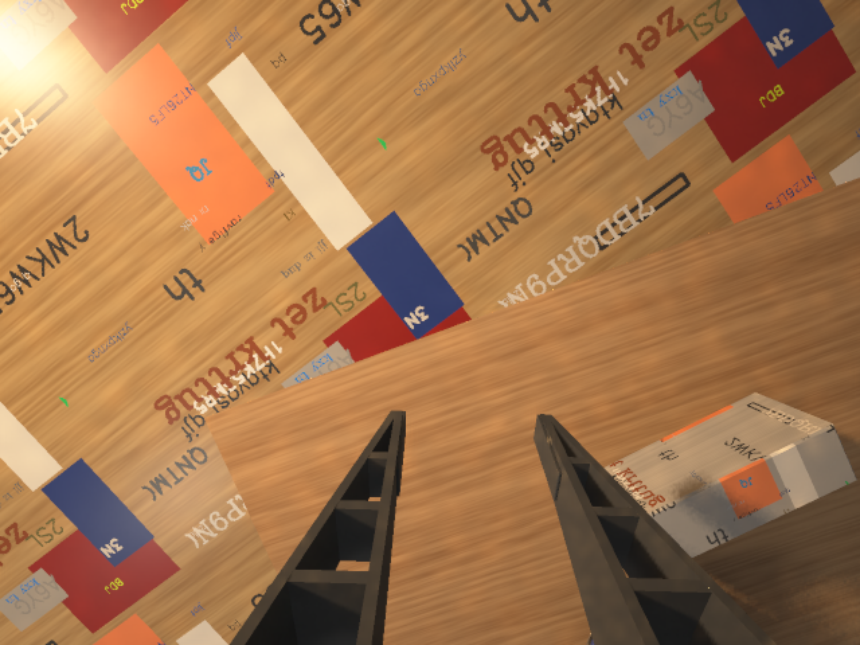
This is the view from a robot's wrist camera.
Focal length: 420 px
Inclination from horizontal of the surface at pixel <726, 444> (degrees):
90
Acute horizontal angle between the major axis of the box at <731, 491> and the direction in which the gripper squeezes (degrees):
30
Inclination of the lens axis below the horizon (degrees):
82
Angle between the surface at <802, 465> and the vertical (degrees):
90
